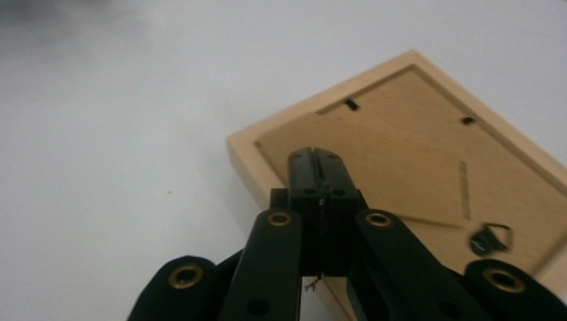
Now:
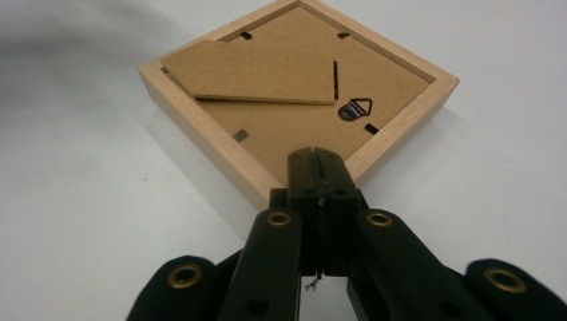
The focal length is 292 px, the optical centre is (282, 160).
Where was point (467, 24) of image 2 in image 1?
[506, 45]
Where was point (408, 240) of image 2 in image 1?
on the gripper
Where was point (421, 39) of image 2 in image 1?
[458, 58]
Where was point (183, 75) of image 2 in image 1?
moved
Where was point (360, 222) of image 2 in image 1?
on the gripper
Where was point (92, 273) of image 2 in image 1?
[108, 295]
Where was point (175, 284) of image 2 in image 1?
on the gripper
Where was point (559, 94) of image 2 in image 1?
out of view
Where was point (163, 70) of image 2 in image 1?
moved
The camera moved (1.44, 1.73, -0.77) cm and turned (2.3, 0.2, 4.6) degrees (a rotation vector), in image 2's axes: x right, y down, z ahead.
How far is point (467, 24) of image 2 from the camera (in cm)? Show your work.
Match in image 1: (506, 45)
Lens distortion: small
Corrected for the turn = (506, 45) rotated by (-2.3, -0.2, -4.6) degrees = (492, 41)
Shift in x = 492 - 467 = 25 px
Pixels from centre = 492 - 282 = 210 px
Depth = (focal length × move right - pixels from centre × move ahead) / shift = (292 × 1.44 - 210 × (-0.77)) / 25 = (420.48 - (-161.7)) / 25 = 582.18 / 25 = 23.3 cm
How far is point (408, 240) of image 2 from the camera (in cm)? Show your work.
Match in image 1: it moves with the camera, so can't triangulate
Depth by eye ≈ 6.0 cm
